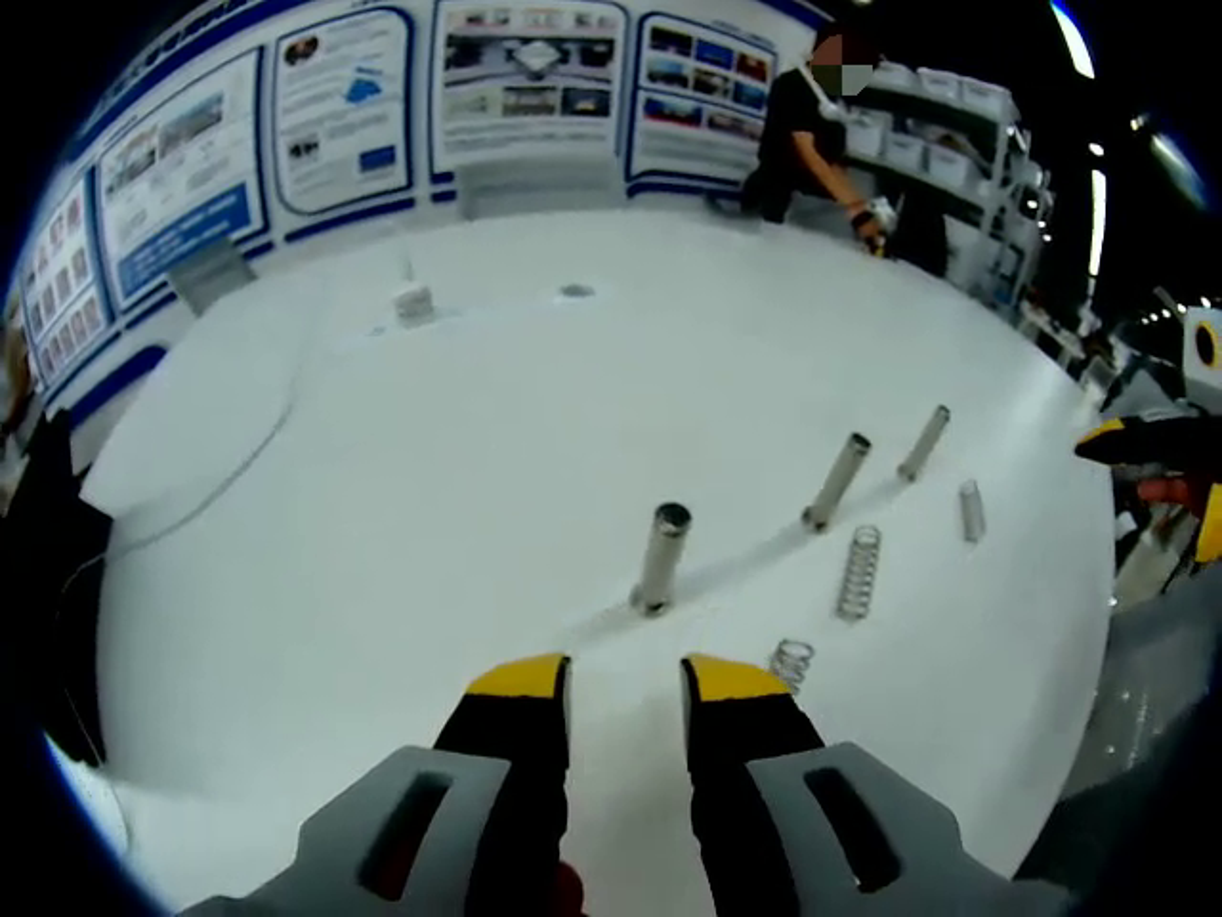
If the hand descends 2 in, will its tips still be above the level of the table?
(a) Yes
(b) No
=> (b) No
